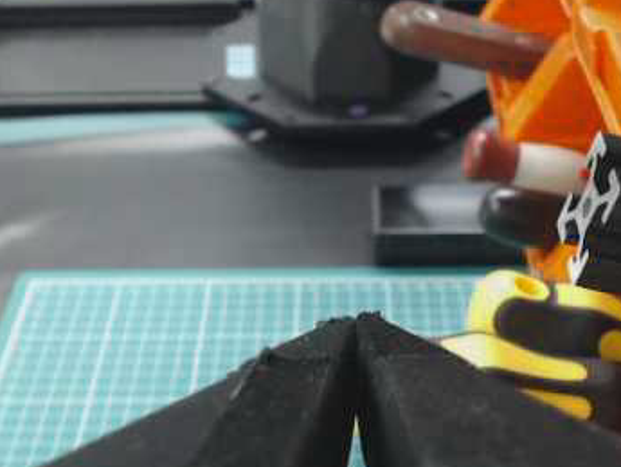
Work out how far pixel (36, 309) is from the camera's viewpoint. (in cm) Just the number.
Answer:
61
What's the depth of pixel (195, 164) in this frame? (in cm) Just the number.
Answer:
73
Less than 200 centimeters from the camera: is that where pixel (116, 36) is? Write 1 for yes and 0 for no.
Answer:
1
